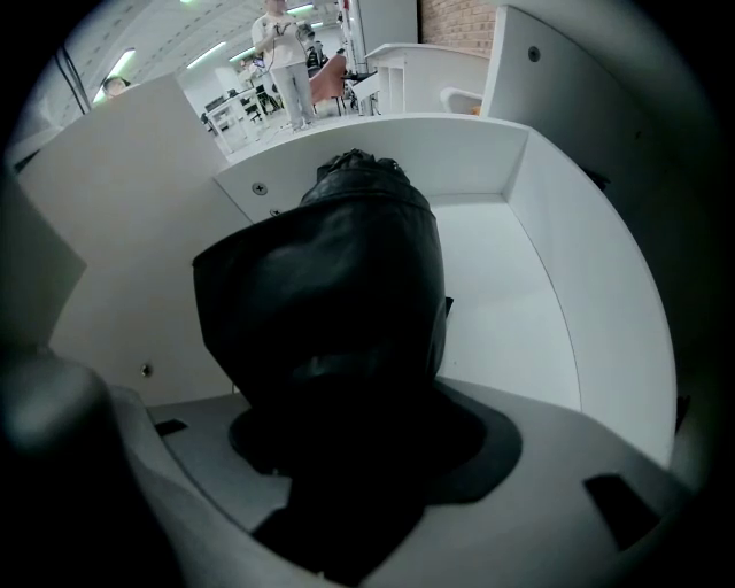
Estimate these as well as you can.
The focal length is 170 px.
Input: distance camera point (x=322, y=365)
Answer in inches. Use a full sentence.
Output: From the lens, point (x=322, y=365) is about 2.6 in away.
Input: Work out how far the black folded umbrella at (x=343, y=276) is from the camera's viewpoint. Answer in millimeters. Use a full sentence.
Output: The black folded umbrella at (x=343, y=276) appears at a camera distance of 63 mm.
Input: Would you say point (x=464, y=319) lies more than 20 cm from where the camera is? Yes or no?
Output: no
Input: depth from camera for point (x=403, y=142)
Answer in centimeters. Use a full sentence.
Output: Measured from the camera, point (x=403, y=142) is 11.1 cm away.
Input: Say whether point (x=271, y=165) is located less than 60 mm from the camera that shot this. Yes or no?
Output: no
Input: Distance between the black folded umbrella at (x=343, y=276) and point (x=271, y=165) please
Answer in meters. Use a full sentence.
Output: The real-world distance between the black folded umbrella at (x=343, y=276) and point (x=271, y=165) is approximately 0.131 m.
